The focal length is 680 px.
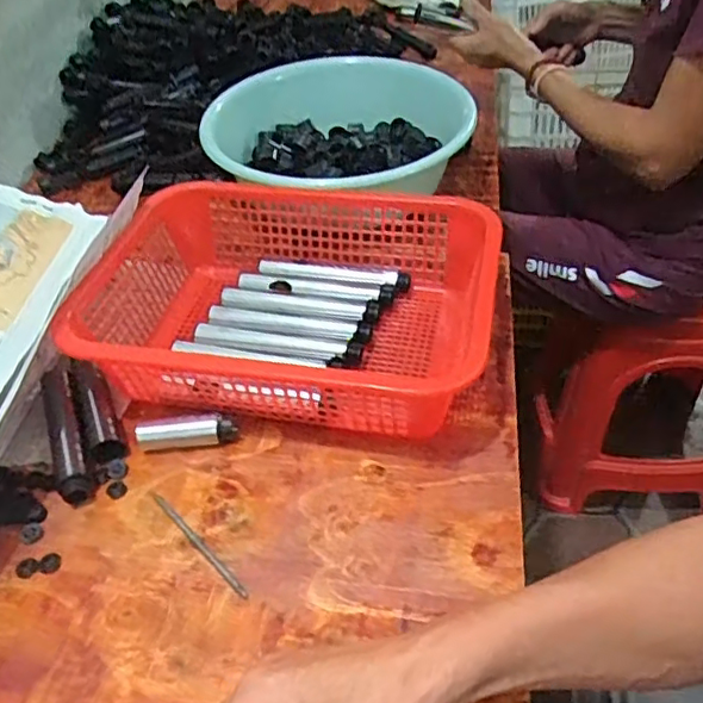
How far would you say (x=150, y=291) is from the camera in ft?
2.256

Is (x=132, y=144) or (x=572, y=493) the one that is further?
(x=572, y=493)

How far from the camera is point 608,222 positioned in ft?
2.781

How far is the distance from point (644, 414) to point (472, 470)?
3.230 ft

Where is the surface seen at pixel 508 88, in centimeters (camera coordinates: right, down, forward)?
(24.8, -41.5, 108.2)

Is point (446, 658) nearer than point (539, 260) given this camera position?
Yes

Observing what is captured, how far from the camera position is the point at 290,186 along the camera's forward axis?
0.654 m

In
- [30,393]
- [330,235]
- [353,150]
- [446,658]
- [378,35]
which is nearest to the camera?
[446,658]

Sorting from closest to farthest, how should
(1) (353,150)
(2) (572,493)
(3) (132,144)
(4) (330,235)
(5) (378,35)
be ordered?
(4) (330,235) < (1) (353,150) < (3) (132,144) < (5) (378,35) < (2) (572,493)

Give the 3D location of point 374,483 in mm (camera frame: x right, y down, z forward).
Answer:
(17, 99, 515)

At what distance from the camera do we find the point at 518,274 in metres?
0.917

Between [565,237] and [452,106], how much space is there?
0.795 ft

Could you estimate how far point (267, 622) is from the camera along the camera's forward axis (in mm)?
444

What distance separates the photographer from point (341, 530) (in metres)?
0.489

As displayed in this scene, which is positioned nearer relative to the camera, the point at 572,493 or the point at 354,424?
the point at 354,424

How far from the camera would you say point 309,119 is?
2.834ft

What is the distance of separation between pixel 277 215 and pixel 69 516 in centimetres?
33.1

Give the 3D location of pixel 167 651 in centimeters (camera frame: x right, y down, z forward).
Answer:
(-11.7, 19.0, 43.3)

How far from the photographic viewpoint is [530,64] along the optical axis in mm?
814

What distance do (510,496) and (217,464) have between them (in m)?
0.224

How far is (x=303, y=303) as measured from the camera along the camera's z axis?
63.4 cm

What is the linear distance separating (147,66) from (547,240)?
1.935 ft

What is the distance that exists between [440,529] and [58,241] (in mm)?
460
